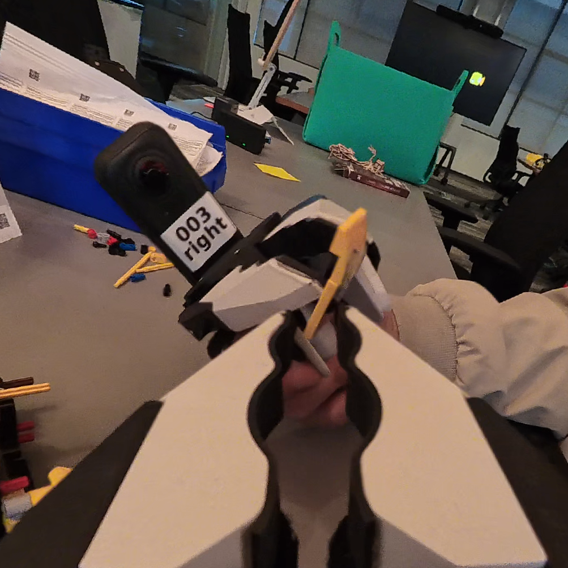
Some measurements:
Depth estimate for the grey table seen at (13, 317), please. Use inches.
around 13.7 inches
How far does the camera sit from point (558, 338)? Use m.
around 0.322 meters
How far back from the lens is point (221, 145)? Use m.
around 0.682 meters
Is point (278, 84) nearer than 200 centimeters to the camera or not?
no
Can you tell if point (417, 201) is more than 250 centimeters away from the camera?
no
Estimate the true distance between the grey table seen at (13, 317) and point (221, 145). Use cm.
around 41.0 centimeters
